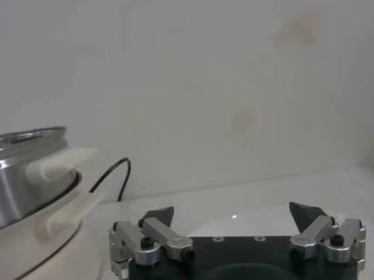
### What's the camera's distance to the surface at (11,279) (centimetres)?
30.8 cm.

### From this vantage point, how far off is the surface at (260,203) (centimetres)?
55.3 cm.

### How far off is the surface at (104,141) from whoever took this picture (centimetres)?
68.7 cm.

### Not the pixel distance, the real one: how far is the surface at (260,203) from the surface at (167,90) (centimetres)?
31.2 cm.

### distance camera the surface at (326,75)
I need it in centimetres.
59.6 cm.

